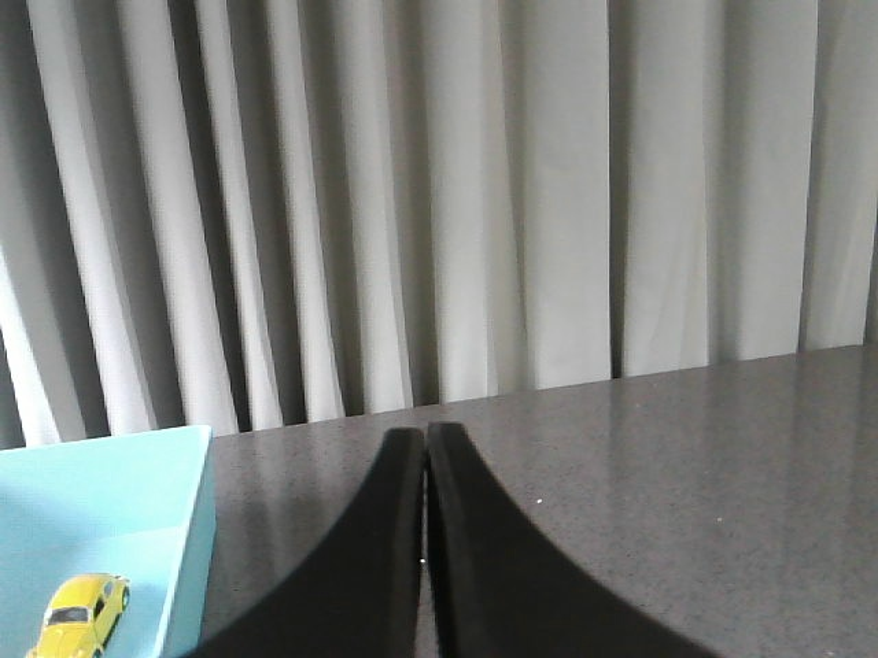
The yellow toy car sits 49 cm from the camera.
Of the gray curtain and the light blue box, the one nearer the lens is the light blue box.
